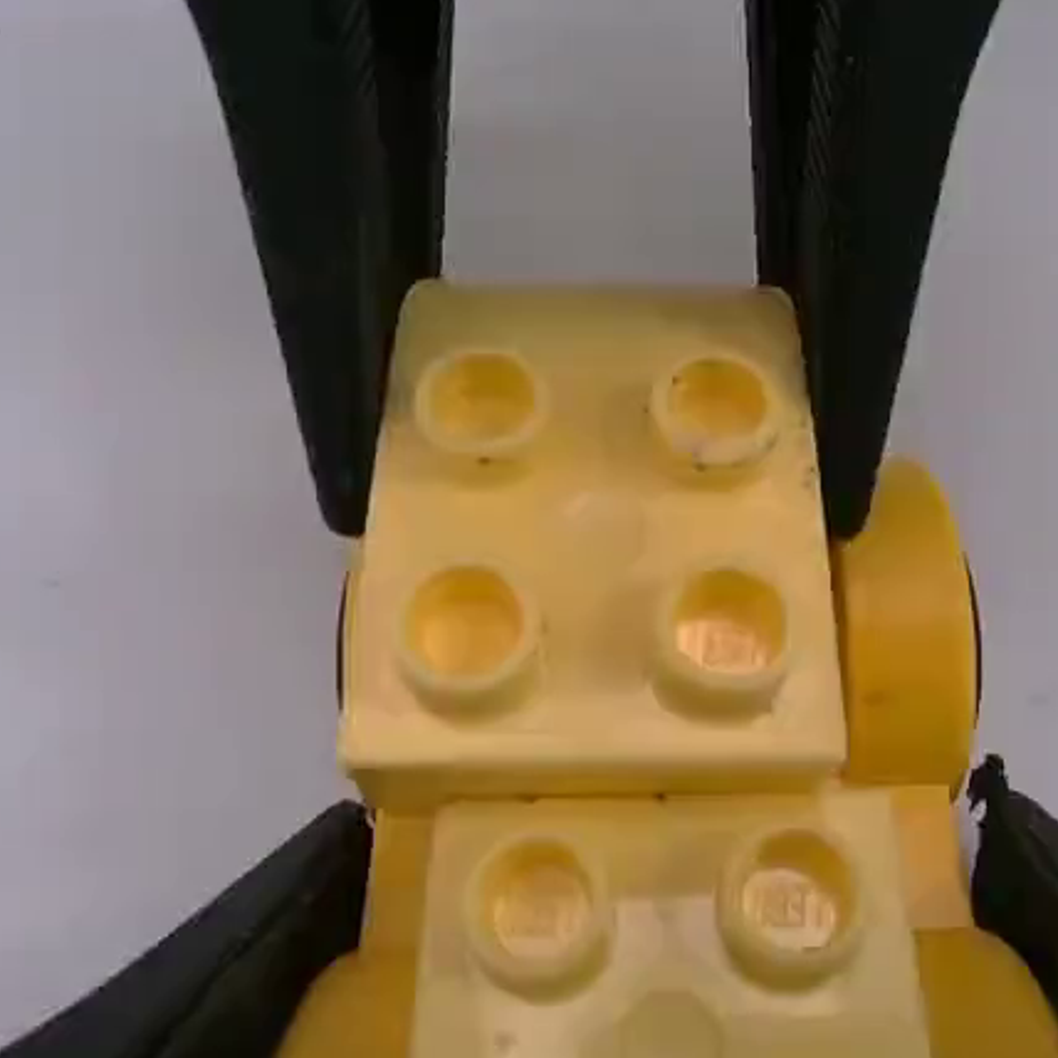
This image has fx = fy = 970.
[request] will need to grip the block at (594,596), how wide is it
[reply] 1.2 inches
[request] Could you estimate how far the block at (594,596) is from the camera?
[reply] 2.5 inches
